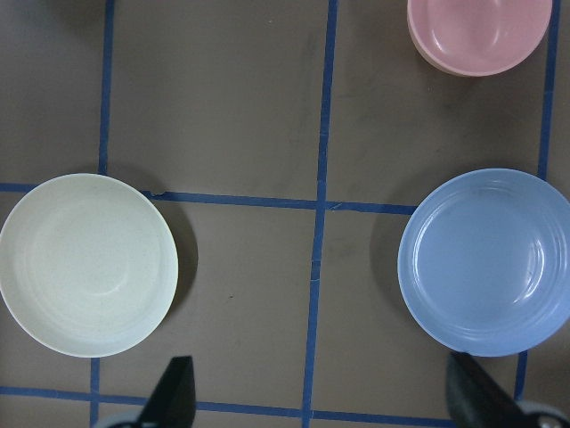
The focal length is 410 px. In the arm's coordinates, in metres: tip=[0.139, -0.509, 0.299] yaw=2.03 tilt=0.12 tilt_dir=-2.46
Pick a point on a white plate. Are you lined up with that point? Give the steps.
White plate: pixel (90, 260)
Going straight down, the gripper lands at: (306, 266)
Offset right in the image ≈ -0.243 m
Offset up in the image ≈ 0.011 m
Image right, in the arm's axes = (cos(yaw), sin(yaw)) = (cos(2.03), sin(2.03)) = (-0.443, 0.896)
Image up, in the arm's axes = (-sin(yaw), cos(yaw)) = (-0.896, -0.443)
Move = offset right · image right + offset up · image up = -0.243 · (-0.443, 0.896) + 0.011 · (-0.896, -0.443) = (0.098, -0.223) m
Goal = tip + move = (0.139, -0.509) + (0.098, -0.223) = (0.237, -0.732) m
Length of the move = √(0.098² + (-0.223)²) = 0.244 m
Lined up (within 0.02 m)? 0.244 ≥ 0.02, so no
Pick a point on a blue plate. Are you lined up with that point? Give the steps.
Blue plate: pixel (484, 274)
Going straight down, the gripper lands at: (306, 266)
Offset right in the image ≈ 0.195 m
Offset up in the image ≈ -0.012 m
Image right, in the arm's axes = (cos(yaw), sin(yaw)) = (cos(2.03), sin(2.03)) = (-0.443, 0.896)
Image up, in the arm's axes = (-sin(yaw), cos(yaw)) = (-0.896, -0.443)
Move = offset right · image right + offset up · image up = 0.195 · (-0.443, 0.896) + (-0.012) · (-0.896, -0.443) = (-0.076, 0.180) m
Goal = tip + move = (0.139, -0.509) + (-0.076, 0.180) = (0.063, -0.329) m
Length of the move = √((-0.076)² + 0.180²) = 0.195 m
Lined up (within 0.02 m)? 0.195 ≥ 0.02, so no
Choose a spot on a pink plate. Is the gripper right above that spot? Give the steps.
Pink plate: pixel (468, 37)
Going straight down, the gripper lands at: (306, 266)
Offset right in the image ≈ 0.176 m
Offset up in the image ≈ 0.242 m
Image right, in the arm's axes = (cos(yaw), sin(yaw)) = (cos(2.03), sin(2.03)) = (-0.443, 0.896)
Image up, in the arm's axes = (-sin(yaw), cos(yaw)) = (-0.896, -0.443)
Move = offset right · image right + offset up · image up = 0.176 · (-0.443, 0.896) + 0.242 · (-0.896, -0.443) = (-0.295, 0.050) m
Goal = tip + move = (0.139, -0.509) + (-0.295, 0.050) = (-0.156, -0.459) m
Length of the move = √((-0.295)² + 0.050²) = 0.299 m
Lined up (within 0.02 m)? 0.299 ≥ 0.02, so no
